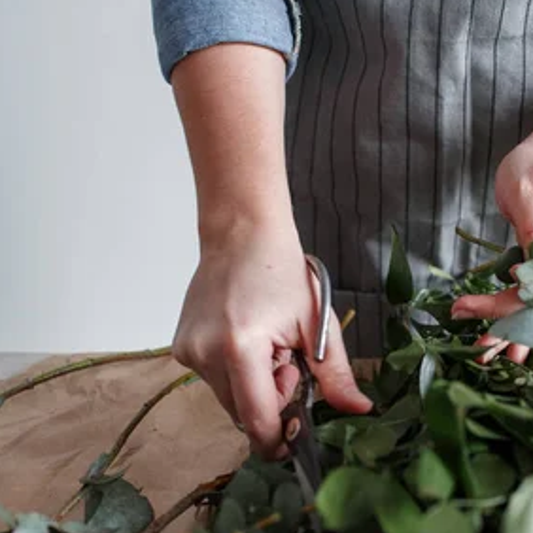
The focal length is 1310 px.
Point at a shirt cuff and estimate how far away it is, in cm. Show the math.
Position in the image: (222, 8)
Endpoints: (152, 0), (299, 14)
Span in pixels = sqrt((299 - 152)^2 + (14 - 0)^2) = 148 px
True span ≈ 11.5 cm
Distance = focal length * true span / span in pixels = 1310 * 11.5 / 148 = 101.8 cm
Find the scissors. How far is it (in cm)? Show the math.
Position in the image: (305, 399)
Endpoints: (316, 532), (318, 257)
Span in pixels = sqrt((318 - 316)^2 + (532 - 257)^2) = 275 px
True span ≈ 16.2 cm
Distance = focal length * true span / span in pixels = 1310 * 16.2 / 275 = 77.2 cm
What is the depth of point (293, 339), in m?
0.863
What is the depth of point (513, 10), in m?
1.171
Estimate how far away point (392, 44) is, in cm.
118.1
